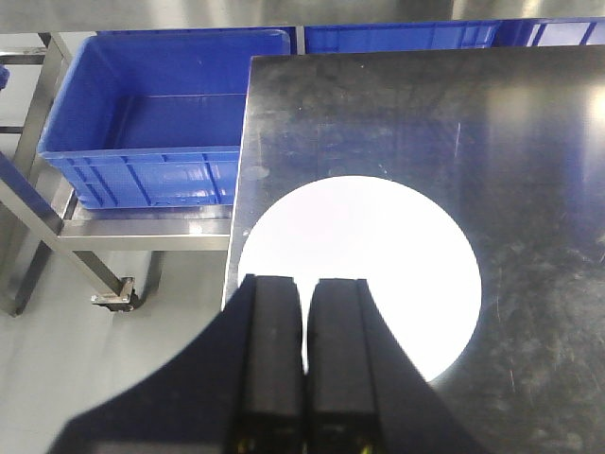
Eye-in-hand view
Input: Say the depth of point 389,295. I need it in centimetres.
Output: 36.3
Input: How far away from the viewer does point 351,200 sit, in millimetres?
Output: 410
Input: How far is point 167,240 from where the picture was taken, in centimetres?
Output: 88.5
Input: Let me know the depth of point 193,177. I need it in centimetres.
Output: 84.6
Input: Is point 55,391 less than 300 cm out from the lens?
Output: Yes
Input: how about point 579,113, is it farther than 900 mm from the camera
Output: No
